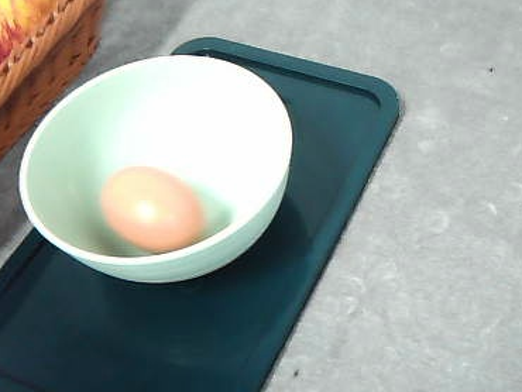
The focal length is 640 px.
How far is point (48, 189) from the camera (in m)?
0.314
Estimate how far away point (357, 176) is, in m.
0.372
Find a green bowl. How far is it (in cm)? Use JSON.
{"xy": [165, 141], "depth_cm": 36.4}
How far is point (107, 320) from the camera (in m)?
0.336
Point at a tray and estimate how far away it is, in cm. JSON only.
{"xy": [230, 339], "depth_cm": 32.5}
